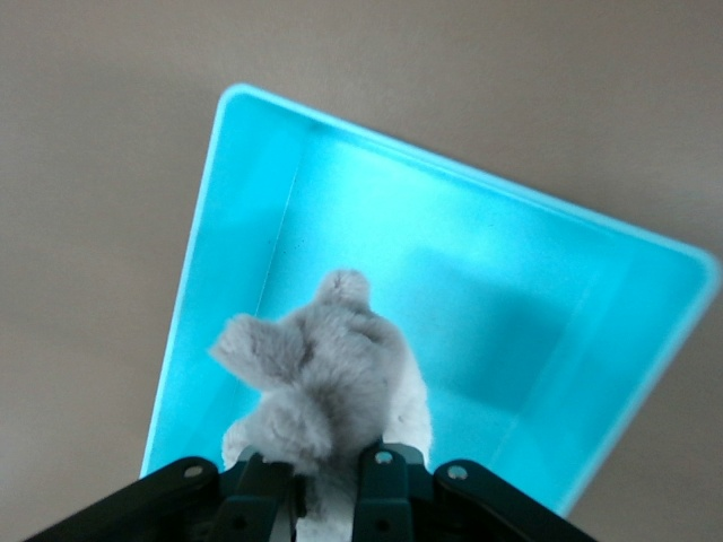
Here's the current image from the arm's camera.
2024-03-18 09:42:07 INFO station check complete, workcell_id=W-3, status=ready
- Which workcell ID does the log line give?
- The workcell ID in the log line is W-3.
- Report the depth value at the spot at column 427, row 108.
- 28.8 cm
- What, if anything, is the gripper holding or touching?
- A grey and white plush toy
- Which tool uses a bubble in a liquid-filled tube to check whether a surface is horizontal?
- A spirit level
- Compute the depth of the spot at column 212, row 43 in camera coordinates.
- 30.9 cm
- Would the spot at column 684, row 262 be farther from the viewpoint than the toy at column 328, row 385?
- yes
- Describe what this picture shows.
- A black gripper has a fluffy grey and white plush toy between its fingers, above an otherwise empty bright blue bin on a plain brownish surface.
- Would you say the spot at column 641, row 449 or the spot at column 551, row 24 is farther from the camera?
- the spot at column 641, row 449
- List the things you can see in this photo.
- Grey and white plush toy, blue bin, black gripper
